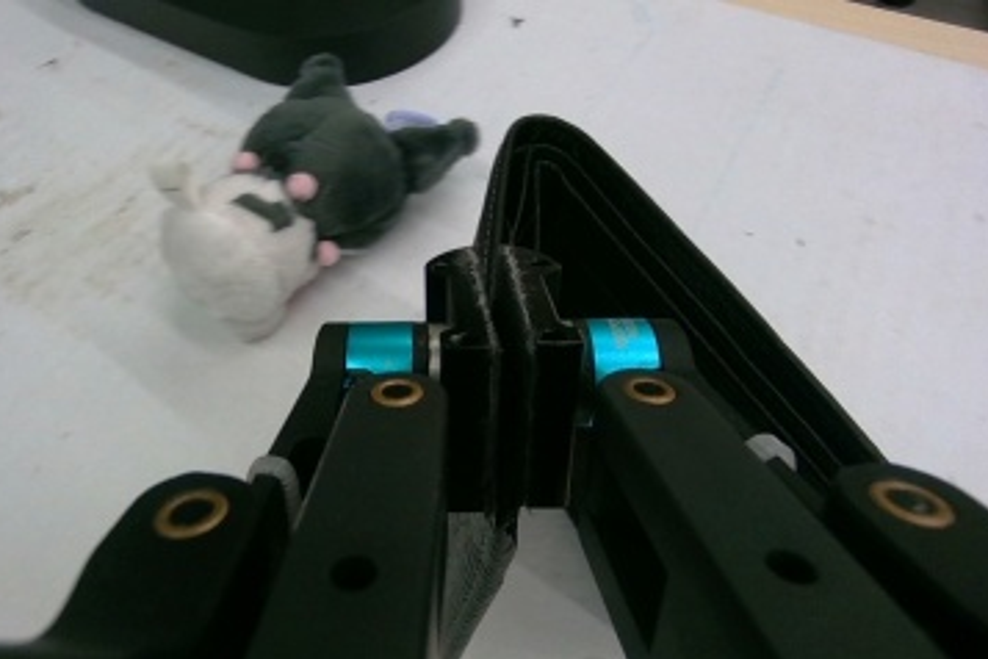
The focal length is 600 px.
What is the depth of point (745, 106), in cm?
29.9
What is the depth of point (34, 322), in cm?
24.6
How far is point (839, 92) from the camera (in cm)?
30.1
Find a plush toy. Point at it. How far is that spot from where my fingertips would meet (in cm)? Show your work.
Where the fingertips would meet: at (486, 366), depth: about 11.2 cm
Plush toy: at (327, 167), depth: about 21.9 cm
Forward = object depth - fingertip depth = 21.9 - 11.2 = 10.7 cm
Right of the fingertips: about -4.9 cm
Down from the fingertips: about -6.6 cm
Straight-line distance = sqrt(forward^2 + right^2 + down^2) = sqrt(10.7^2 + (-4.9)^2 + (-6.6)^2) = 13.5 cm
